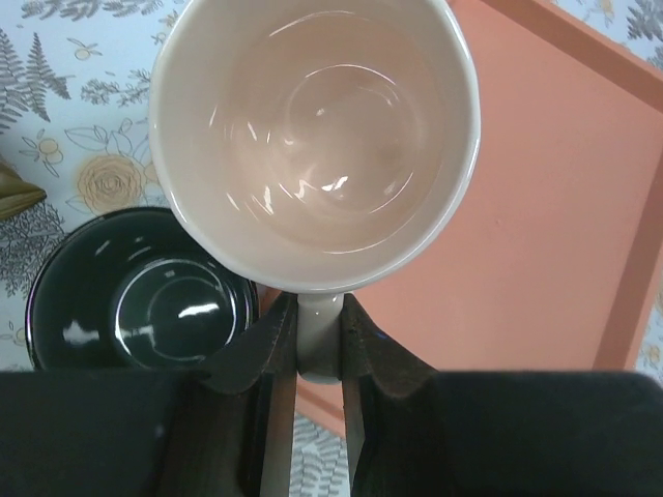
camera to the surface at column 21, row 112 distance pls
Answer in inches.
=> 9.8 in
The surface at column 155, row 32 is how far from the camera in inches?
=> 10.8 in
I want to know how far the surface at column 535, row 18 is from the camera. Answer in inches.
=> 12.0 in
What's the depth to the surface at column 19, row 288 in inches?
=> 9.2 in
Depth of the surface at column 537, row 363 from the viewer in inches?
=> 10.8 in
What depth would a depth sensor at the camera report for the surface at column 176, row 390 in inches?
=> 1.3 in
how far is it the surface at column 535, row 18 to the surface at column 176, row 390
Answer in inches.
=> 14.6 in
